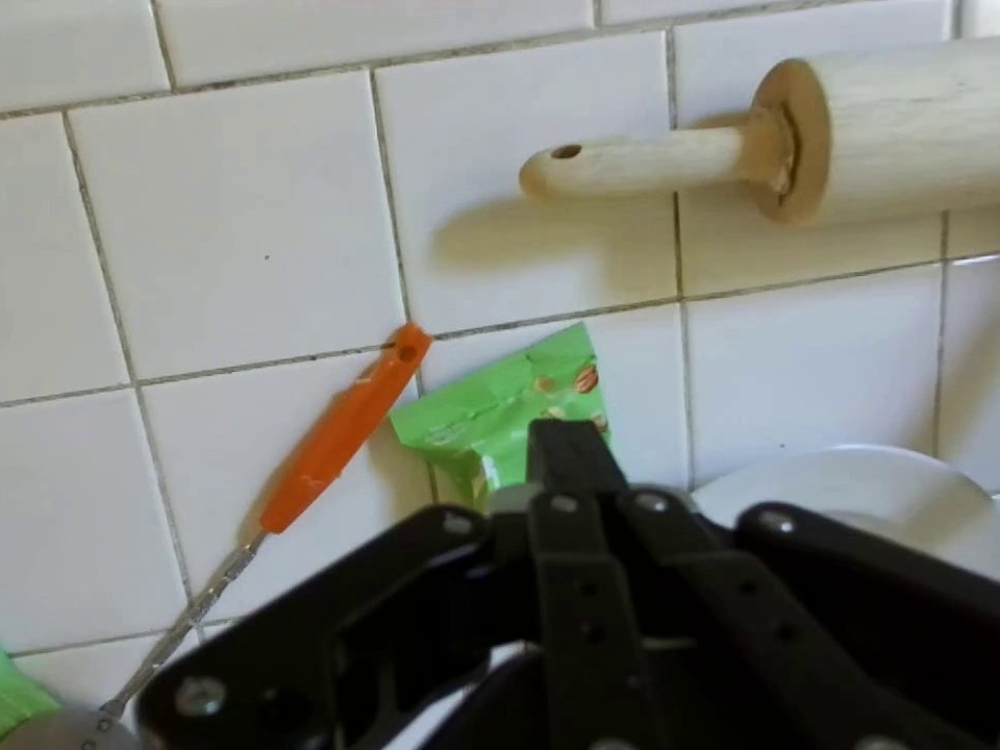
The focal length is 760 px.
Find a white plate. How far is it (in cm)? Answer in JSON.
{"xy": [888, 491], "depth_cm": 31.7}
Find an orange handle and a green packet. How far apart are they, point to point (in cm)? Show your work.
Orange handle: pixel (355, 415), depth ≈ 29.8 cm
Green packet: pixel (461, 425), depth ≈ 29.7 cm
Difference across the image ≈ 4.2 cm
Depth difference = 29.8 − 29.7 = 0.1 cm
Distance = √(difference across the image² + depth difference²) = √(4.2² + 0.1²) = 4.2 cm
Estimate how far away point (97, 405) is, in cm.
30.5
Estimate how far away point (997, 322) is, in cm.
31.8
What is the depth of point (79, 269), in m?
0.289
